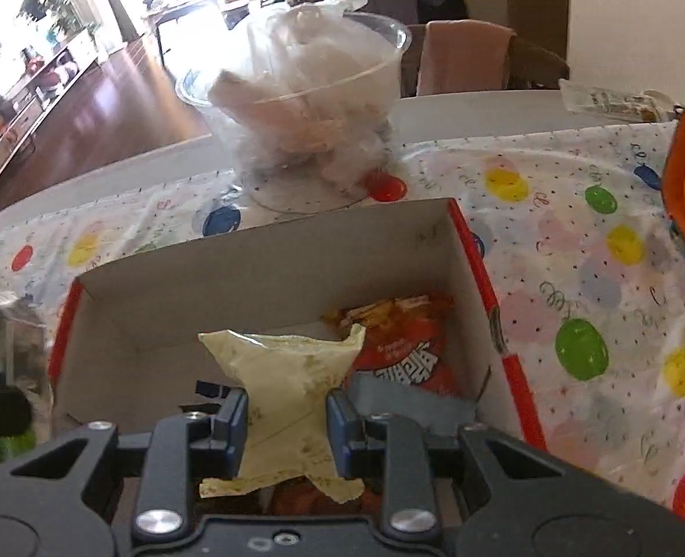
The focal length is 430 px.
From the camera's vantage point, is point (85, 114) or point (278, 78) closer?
point (278, 78)

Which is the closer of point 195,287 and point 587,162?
point 195,287

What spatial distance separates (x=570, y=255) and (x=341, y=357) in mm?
309

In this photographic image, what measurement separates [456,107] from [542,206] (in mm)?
213

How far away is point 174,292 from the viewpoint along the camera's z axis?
1.021ft

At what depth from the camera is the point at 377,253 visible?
0.301 metres

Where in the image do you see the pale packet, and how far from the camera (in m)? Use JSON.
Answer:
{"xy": [292, 395], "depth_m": 0.134}

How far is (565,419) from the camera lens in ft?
0.884

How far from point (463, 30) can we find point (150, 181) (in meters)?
0.566

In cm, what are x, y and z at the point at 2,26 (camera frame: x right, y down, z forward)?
(-280.8, -226.4, 235.5)

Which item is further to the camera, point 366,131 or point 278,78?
point 366,131

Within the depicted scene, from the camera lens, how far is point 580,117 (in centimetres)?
49.4

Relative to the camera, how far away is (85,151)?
2.415 m

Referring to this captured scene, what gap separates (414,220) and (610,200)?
26.9cm

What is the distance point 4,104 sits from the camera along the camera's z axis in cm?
225.0

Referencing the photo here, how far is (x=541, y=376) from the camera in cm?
29.4

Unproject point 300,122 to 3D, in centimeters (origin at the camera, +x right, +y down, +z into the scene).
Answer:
(-3.4, -13.5, 35.7)

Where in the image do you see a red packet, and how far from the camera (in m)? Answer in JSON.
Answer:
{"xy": [407, 343], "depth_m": 0.290}

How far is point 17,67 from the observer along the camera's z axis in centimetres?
259.1
